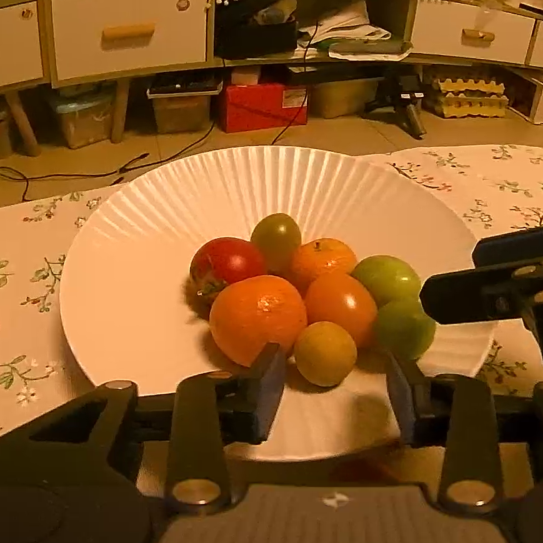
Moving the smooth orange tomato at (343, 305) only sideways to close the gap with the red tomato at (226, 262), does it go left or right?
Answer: left
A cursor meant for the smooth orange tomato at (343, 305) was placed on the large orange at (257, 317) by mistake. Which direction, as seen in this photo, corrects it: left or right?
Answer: right
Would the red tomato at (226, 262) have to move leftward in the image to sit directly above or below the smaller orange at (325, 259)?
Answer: no
